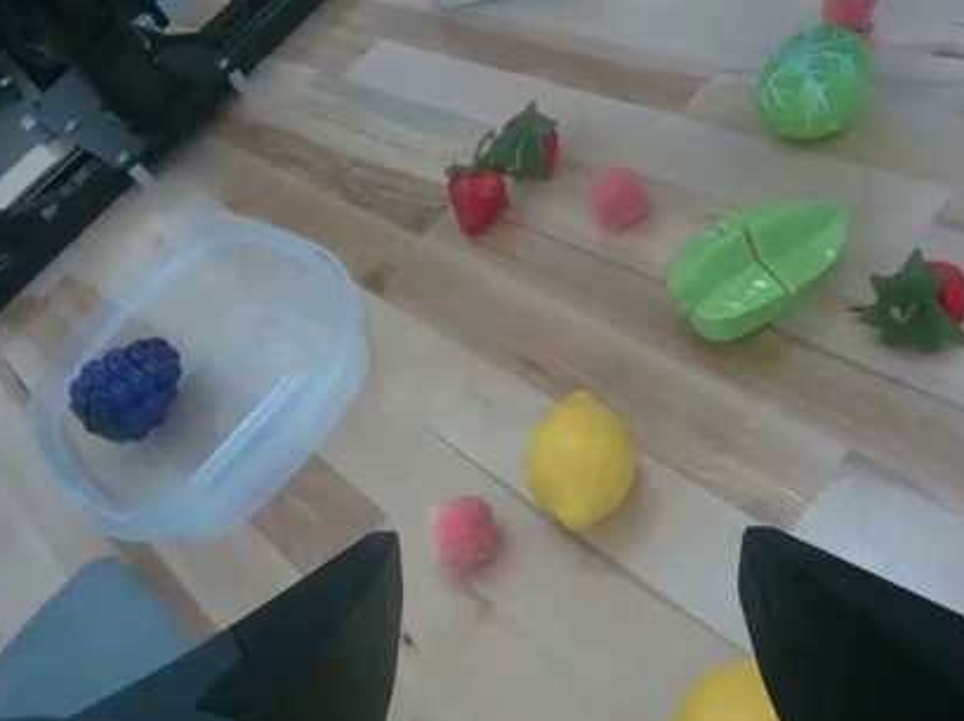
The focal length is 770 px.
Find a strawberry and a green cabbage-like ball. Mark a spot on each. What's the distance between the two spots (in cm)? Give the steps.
Strawberry: pixel (474, 184), depth ≈ 40.6 cm
Green cabbage-like ball: pixel (814, 78), depth ≈ 34.1 cm
Offset in the image plane ≈ 15.6 cm
Depth offset = 40.6 - 34.1 = 6.5 cm
Straight-line distance = √(offset in the image plane² + depth offset²) = √(15.6² + 6.5²) = 16.9 cm
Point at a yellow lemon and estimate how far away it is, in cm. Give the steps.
Location: (578, 465)
Edges: (539, 504), (621, 422)
Size in the image = √((621 - 539)² + (504 - 422)²) = 116 px
Real size ≈ 4.4 cm
Depth = focal length × real size / size in the image = 770 × 4.4 / 116 = 29.2 cm
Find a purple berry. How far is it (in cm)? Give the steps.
Location: (123, 389)
Edges: (79, 418), (180, 367)
Size in the image = √((180 - 79)² + (418 - 367)²) = 113 px
Real size ≈ 5.6 cm
Depth = focal length × real size / size in the image = 770 × 5.6 / 113 = 38.2 cm
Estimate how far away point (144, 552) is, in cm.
39.1
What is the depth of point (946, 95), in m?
0.36
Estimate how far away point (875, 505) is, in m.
0.28
